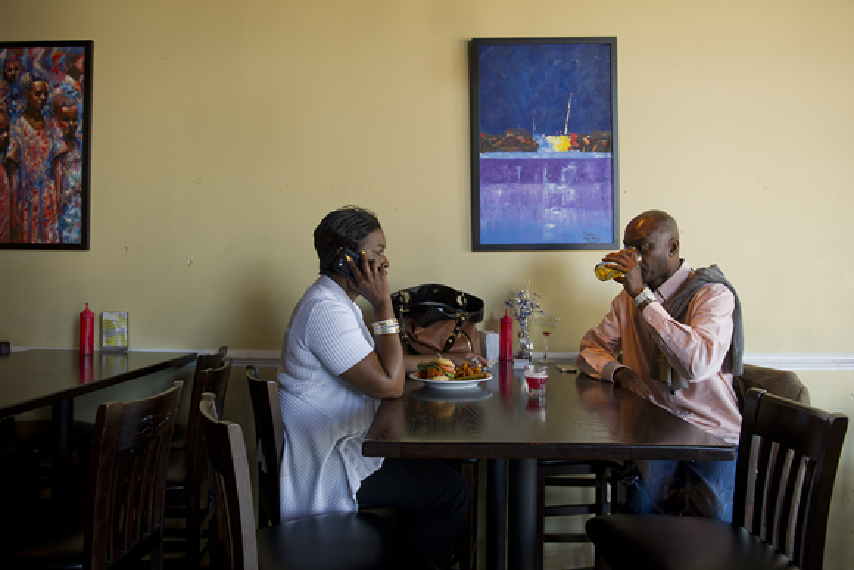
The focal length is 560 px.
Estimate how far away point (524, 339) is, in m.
2.633
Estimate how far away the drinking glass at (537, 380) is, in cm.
185.4
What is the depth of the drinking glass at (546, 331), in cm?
265.6
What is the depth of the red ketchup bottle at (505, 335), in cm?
266.2
